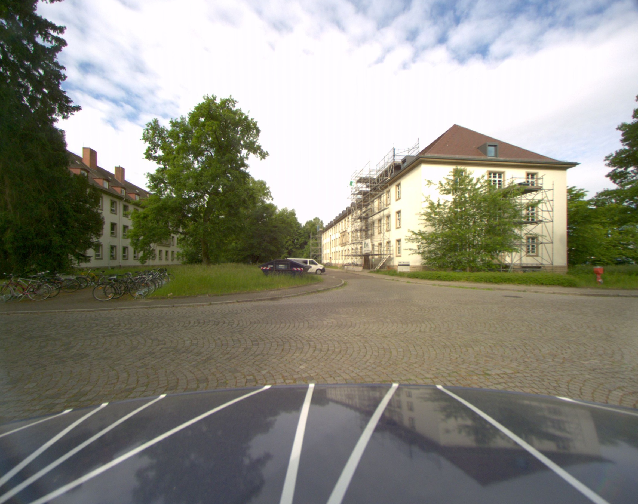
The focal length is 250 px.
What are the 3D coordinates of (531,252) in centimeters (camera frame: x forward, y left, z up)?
(2491, -2086, -5)

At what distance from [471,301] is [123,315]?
12753mm

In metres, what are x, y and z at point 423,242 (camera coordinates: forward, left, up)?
(21.67, -8.96, 0.77)

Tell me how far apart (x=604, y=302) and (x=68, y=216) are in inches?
1098

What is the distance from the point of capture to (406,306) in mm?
8674

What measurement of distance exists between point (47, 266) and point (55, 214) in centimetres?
318

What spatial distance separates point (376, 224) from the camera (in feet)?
126

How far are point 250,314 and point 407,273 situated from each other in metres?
22.9

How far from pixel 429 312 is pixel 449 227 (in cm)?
1703

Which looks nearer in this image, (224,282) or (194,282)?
(194,282)

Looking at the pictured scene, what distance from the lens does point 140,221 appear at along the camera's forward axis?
28.5 meters

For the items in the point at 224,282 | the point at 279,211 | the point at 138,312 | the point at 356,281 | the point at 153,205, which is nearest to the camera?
the point at 138,312

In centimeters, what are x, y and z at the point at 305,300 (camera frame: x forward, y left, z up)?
(1087, 61, -215)

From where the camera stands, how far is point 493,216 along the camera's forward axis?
19.3 metres

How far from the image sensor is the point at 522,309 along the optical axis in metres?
8.30

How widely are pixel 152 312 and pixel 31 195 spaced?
12445mm

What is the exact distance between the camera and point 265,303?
10.7m

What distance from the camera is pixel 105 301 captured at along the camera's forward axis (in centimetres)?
1020

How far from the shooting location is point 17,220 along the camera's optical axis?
12737 mm

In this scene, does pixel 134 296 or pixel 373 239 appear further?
pixel 373 239

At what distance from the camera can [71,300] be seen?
1059 cm

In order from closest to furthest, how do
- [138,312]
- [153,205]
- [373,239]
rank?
[138,312] < [153,205] < [373,239]

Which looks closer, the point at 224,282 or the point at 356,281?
the point at 224,282
